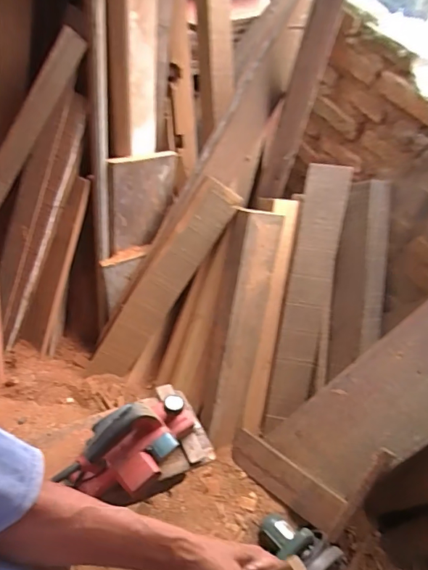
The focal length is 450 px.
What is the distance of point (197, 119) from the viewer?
1562 mm

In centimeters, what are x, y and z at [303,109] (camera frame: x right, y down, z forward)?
(21.1, -41.7, 127.7)

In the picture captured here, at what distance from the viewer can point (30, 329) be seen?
1.249m

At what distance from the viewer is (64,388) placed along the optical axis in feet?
4.252

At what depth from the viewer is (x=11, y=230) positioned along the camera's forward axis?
113.2 centimetres

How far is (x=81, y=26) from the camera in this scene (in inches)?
40.06

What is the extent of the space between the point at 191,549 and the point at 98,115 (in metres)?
0.987

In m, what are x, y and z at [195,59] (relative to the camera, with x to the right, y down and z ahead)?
(-0.073, -0.616, 1.432)

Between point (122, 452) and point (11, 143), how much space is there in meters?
0.730

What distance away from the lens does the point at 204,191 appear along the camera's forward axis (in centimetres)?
125.2

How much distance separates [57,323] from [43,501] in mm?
1007

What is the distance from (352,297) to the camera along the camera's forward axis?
1.324m

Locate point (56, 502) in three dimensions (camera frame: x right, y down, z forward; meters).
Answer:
(-0.166, 0.230, 0.415)

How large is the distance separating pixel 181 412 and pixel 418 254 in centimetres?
82.1

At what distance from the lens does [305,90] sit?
124.1 centimetres

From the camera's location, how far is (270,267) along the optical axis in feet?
4.231
